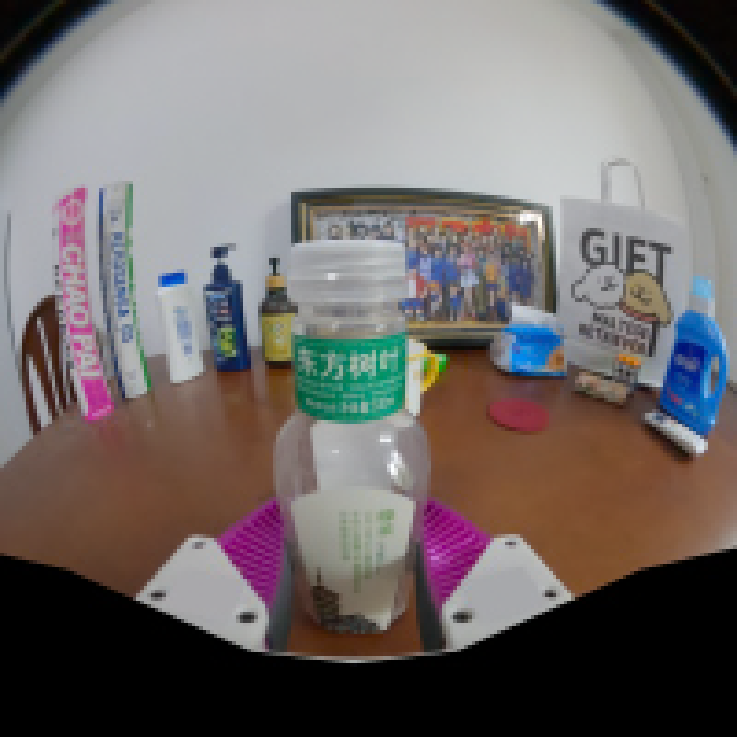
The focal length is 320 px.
> what's the real distance the tissue pack near (532,340) to the framed photograph near (425,245)
(1) 11.6 in
(2) 7.3 in
(1)
> Report the depth value at pixel (561,366).
(1) 12.0 in
(2) 7.2 in
(3) 34.0 in
(4) 20.2 in
(4)
> Which has more distance from the camera: the brown desk near (163,477) or the framed photograph near (425,245)?
(1) the brown desk
(2) the framed photograph
(2)
> Guess how far the tissue pack near (532,340) is from the lens.
(1) 20.5 in
(2) 12.6 in
(3) 7.8 in
(4) 4.8 in
(1)
> Work out how far the brown desk near (163,477) is from the green label near (359,374).
(1) 86.6 in
(2) 11.9 in
(3) 44.7 in
(4) 23.1 in
(2)
> How far does pixel (499,370) lie from the point of view of this shot?
(1) 22.1 in
(2) 34.7 in
(1)
> Estimate, in the real 3D scene, the distance from pixel (359,337) to pixel (499,370).
(1) 20.8 in
(2) 36.8 in
(3) 11.8 in
(1)
